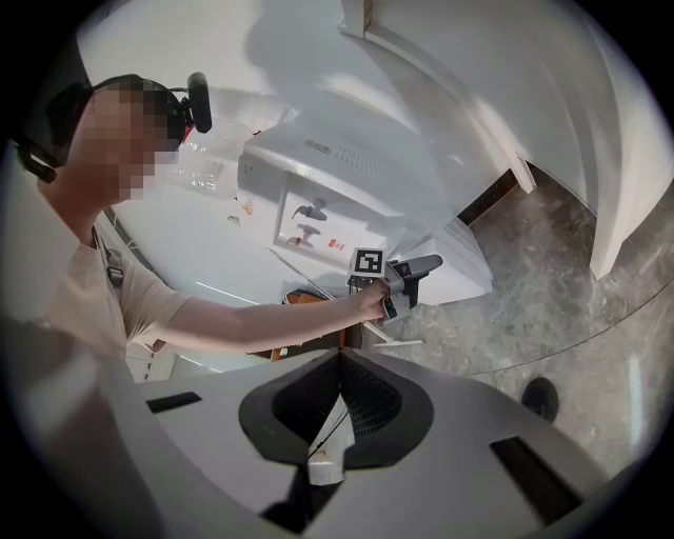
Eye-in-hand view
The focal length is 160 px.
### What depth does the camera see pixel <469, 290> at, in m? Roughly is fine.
About 0.51 meters.

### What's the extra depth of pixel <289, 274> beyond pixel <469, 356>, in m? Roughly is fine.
My estimate is 0.71 meters.

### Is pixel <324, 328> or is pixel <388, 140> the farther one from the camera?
Looks like pixel <388, 140>.

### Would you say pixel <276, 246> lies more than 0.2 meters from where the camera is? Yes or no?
Yes.

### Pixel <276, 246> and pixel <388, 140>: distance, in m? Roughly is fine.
~0.50 meters

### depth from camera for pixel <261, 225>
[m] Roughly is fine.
Its depth is about 0.39 meters.

